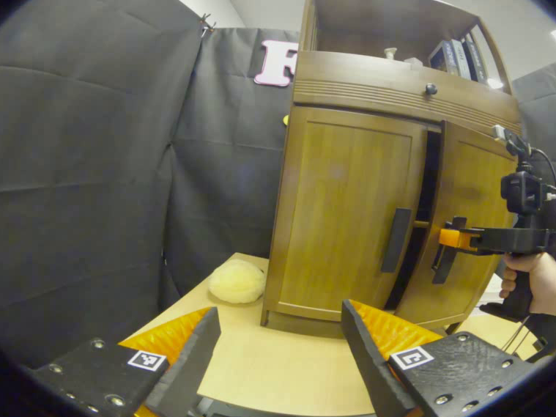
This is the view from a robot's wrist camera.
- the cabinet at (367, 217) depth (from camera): 14.8 in
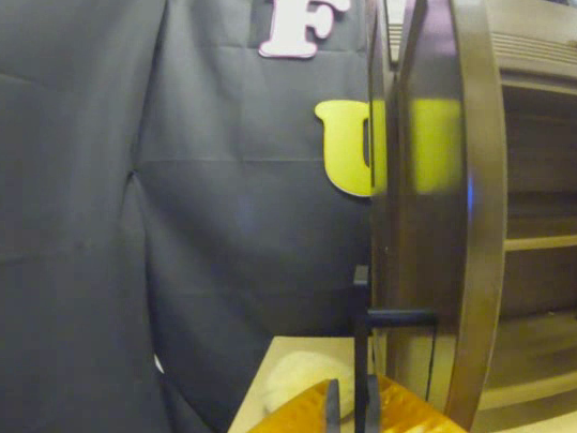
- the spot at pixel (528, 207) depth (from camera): 23.3 in
